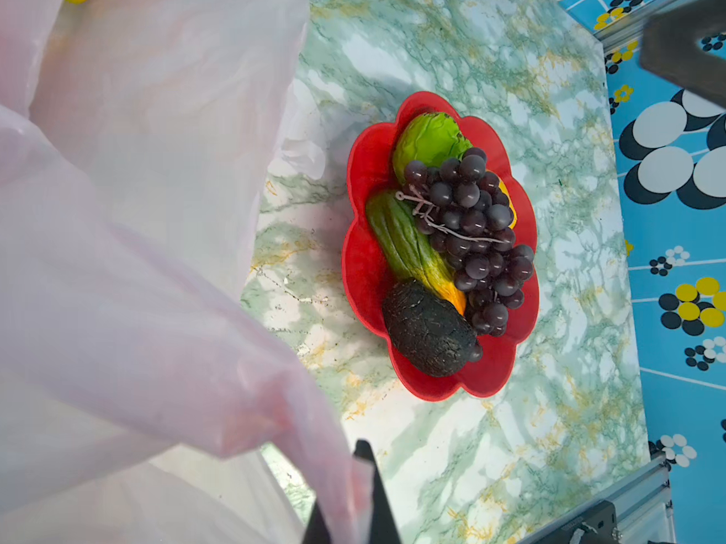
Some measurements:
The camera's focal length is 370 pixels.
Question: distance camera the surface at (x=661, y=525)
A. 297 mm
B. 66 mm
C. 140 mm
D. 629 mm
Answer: D

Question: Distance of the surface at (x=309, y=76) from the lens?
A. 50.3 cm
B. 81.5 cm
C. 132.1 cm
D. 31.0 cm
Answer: D

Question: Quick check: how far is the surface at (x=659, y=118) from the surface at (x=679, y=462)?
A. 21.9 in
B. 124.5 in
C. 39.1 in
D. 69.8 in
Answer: A

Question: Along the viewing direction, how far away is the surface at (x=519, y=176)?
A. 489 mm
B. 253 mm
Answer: A

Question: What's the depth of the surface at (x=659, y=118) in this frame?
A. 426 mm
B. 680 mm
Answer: B

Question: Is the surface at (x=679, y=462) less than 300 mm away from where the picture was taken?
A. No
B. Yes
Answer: A

